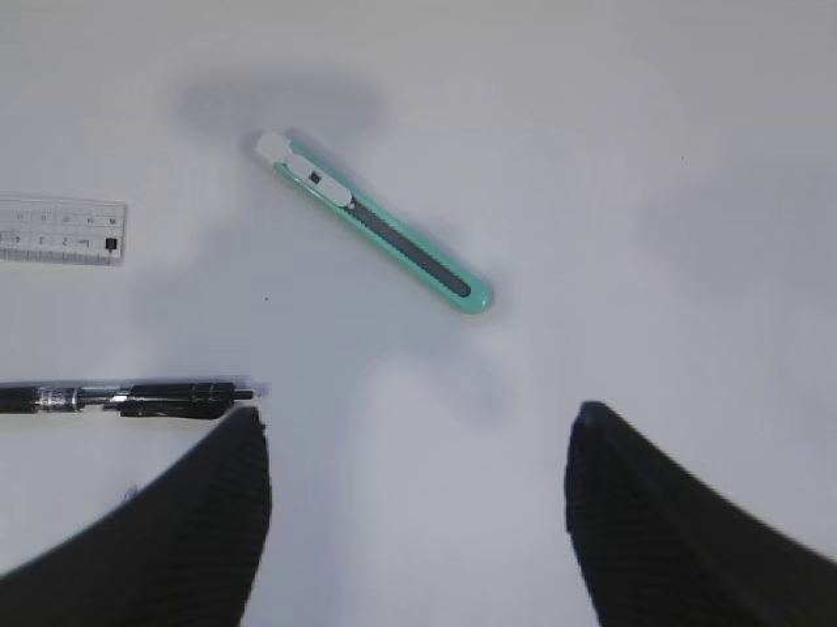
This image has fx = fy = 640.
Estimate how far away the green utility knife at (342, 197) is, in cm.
29.2
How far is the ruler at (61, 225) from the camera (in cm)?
30.0
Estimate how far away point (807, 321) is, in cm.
29.8
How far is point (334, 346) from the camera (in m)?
0.29
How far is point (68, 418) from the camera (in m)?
0.29
